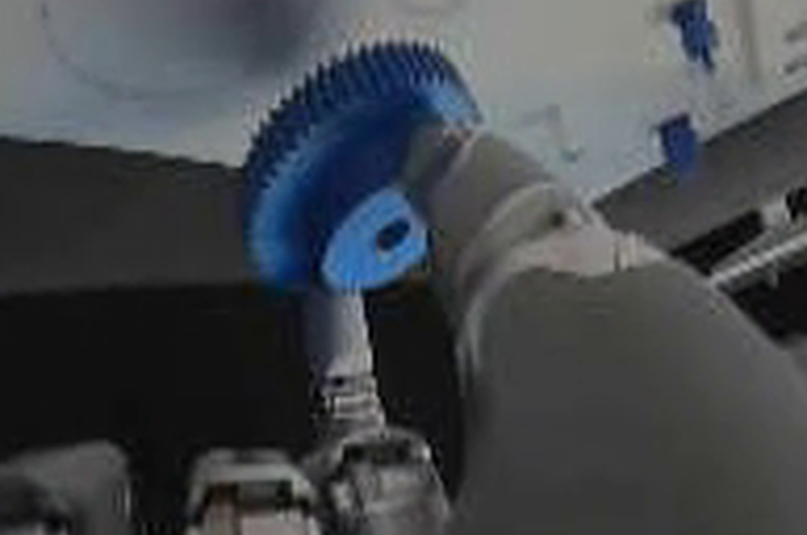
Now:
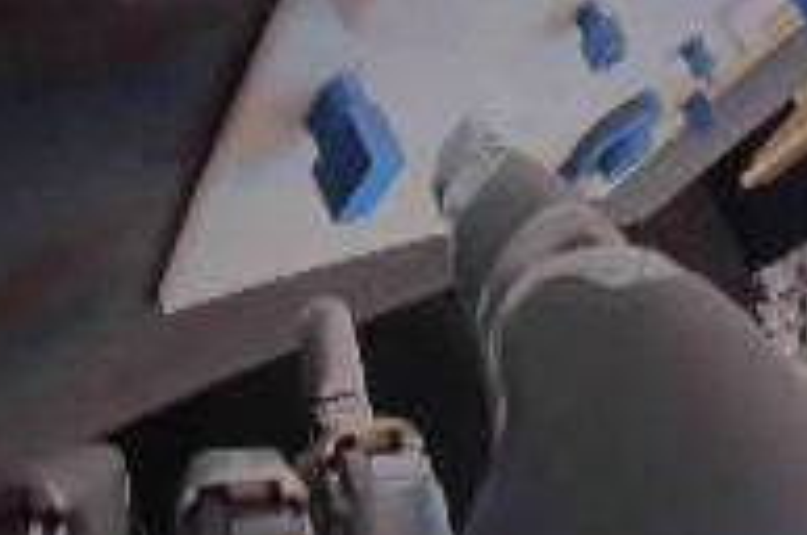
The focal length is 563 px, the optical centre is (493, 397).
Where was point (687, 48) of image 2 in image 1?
[686, 11]
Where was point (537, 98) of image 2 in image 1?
out of view
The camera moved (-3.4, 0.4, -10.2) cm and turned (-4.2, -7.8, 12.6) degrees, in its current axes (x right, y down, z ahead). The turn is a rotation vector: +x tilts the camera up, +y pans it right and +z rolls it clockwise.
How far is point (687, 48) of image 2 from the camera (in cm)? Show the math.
In image 1: (686, 11)
Lens distortion: too large to triangulate
Depth: about 26.0 cm
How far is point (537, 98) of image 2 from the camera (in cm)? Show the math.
In image 1: out of view, so can't triangulate
Depth: about 22.1 cm
